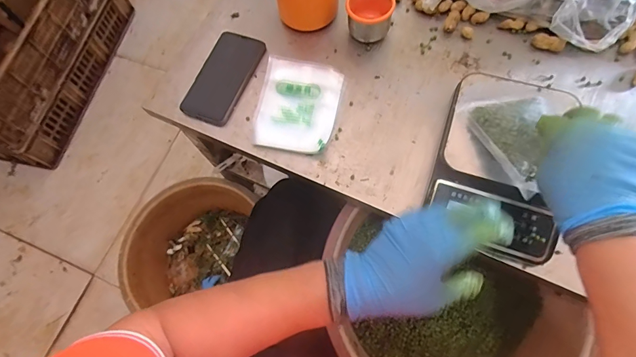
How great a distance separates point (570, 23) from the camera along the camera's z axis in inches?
19.25

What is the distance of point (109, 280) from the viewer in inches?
38.82

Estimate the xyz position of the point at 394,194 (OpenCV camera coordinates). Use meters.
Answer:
(0.100, 0.021, 0.479)

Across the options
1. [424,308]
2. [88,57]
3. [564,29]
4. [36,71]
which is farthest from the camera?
[88,57]

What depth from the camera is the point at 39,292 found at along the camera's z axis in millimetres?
984

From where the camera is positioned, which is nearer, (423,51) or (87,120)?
(423,51)

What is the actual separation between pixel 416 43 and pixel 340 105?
0.531 ft

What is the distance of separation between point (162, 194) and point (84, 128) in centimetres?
48.3

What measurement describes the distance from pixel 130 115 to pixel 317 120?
0.865 m

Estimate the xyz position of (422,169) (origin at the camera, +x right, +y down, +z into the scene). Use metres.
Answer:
(0.139, -0.011, 0.488)

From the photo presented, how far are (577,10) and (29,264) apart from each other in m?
1.369

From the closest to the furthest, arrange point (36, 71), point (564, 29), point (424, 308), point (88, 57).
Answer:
point (424, 308)
point (564, 29)
point (36, 71)
point (88, 57)

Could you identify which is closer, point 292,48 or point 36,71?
point 292,48

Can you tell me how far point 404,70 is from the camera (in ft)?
1.820

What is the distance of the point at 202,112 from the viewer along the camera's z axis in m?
0.550

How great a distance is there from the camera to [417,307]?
32.8cm

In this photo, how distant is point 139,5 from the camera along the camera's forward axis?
129.5 cm

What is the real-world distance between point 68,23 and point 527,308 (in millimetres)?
1323

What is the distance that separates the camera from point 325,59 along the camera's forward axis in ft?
1.885

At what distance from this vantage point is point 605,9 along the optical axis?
49.6 centimetres

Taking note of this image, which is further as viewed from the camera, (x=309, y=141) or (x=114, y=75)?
(x=114, y=75)

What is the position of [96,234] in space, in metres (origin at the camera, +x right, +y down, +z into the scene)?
(-0.613, 0.154, 1.030)

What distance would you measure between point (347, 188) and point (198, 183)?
0.496 metres
